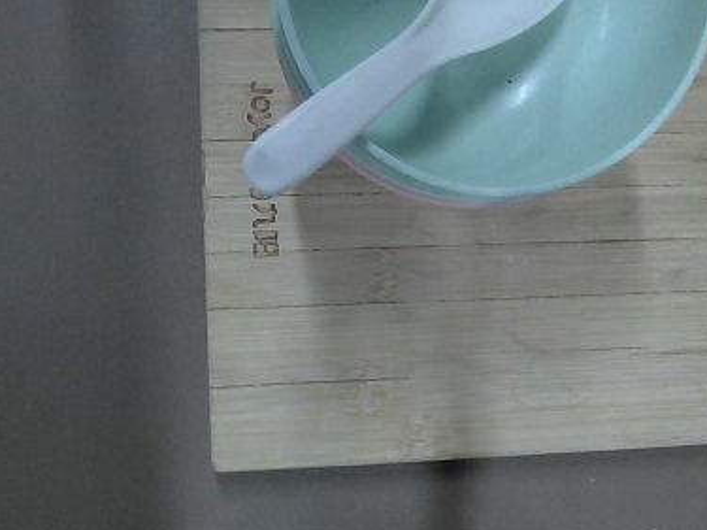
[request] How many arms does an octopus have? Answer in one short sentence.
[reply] An octopus has eight arms.
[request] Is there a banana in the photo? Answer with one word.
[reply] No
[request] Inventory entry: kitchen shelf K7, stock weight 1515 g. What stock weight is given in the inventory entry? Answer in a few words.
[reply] 1515 g
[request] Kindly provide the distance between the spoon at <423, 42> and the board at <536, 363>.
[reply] 5.9 inches.
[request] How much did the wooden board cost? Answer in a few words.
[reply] The photo can't tell
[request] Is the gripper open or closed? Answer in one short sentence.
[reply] No gripper is visible in the photo, so I can't tell.
